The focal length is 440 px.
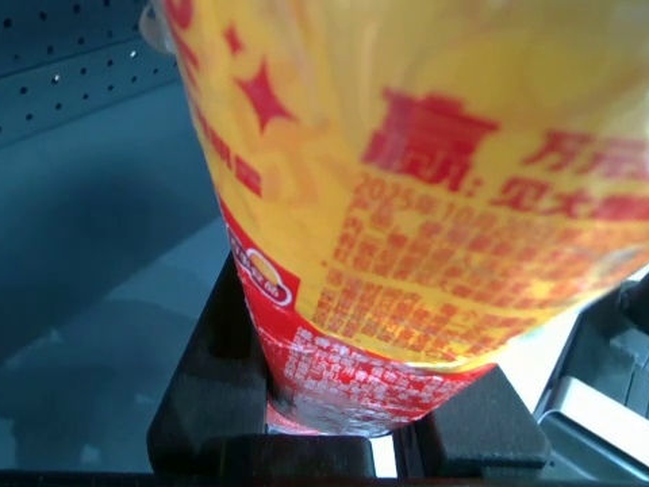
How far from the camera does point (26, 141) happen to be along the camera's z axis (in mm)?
319

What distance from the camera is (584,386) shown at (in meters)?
0.382

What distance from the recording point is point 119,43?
34.8 cm

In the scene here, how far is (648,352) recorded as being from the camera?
0.421m

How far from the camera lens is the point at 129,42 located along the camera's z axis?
355mm

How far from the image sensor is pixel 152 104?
1.281 ft

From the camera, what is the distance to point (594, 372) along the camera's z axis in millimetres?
394

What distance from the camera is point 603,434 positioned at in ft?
1.168
